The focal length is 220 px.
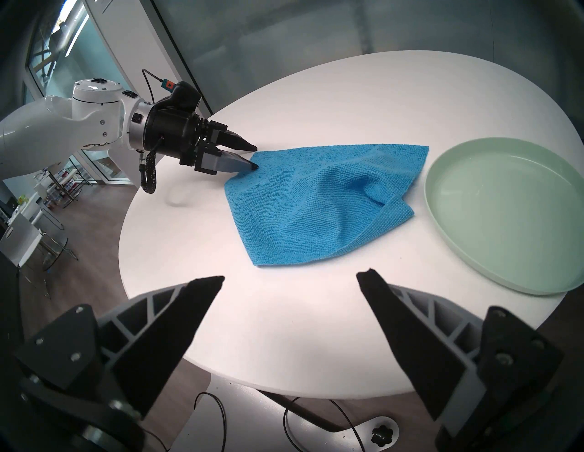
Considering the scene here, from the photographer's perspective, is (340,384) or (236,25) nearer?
(340,384)

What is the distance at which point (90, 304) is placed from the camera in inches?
57.21

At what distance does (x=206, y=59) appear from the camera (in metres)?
1.013

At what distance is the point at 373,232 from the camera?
0.198m

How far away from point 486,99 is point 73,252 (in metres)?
3.449

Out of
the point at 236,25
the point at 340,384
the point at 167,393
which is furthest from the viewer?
the point at 167,393

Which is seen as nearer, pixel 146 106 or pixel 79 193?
pixel 146 106

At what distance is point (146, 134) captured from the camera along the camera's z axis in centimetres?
29.5

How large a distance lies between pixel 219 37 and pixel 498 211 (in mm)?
1217

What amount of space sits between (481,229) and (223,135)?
395 mm

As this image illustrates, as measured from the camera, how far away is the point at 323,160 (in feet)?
1.022

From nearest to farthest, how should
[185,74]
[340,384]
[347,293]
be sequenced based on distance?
[340,384] < [347,293] < [185,74]

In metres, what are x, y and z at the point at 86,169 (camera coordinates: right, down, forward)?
(-3.419, -0.867, 3.212)

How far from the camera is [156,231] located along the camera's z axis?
344 mm

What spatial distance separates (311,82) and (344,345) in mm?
659

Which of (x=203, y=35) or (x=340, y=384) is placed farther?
(x=203, y=35)

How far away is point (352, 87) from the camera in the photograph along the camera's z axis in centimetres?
47.8

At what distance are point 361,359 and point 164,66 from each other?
1466mm

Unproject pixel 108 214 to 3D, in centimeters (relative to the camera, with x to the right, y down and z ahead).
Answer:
(-217.2, -7.8, 241.9)

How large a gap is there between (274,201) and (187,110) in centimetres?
19.3

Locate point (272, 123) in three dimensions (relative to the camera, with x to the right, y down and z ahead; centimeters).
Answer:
(-3.6, -21.2, 47.6)

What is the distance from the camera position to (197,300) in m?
0.089

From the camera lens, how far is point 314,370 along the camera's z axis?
0.148 m
